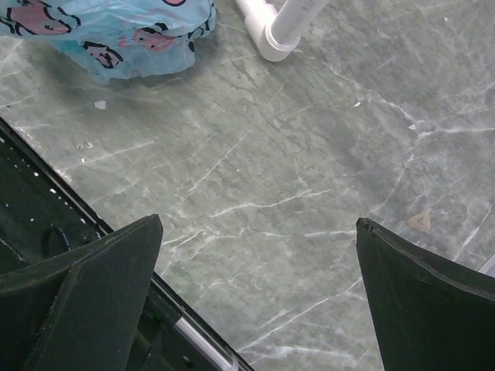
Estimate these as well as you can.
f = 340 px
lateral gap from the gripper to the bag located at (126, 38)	left by 10.4 cm
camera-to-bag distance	25.6 cm
